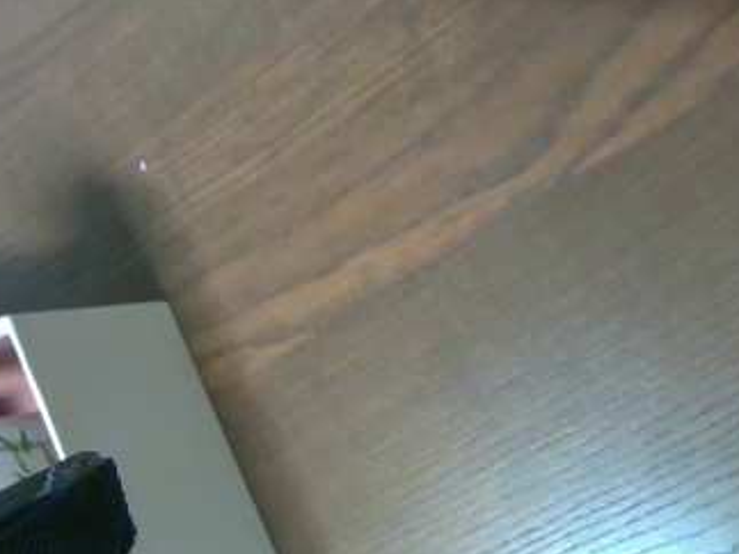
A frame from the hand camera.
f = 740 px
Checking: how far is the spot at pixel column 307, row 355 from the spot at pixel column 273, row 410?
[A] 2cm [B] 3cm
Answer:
B
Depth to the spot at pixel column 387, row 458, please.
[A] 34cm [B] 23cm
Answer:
A
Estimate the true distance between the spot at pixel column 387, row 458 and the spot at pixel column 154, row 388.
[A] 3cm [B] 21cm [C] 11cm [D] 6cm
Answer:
C
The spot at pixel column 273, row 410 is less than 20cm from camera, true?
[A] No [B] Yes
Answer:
A
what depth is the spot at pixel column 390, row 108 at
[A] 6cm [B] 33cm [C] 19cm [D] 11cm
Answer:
B
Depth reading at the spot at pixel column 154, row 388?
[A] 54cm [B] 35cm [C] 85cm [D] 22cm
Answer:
B
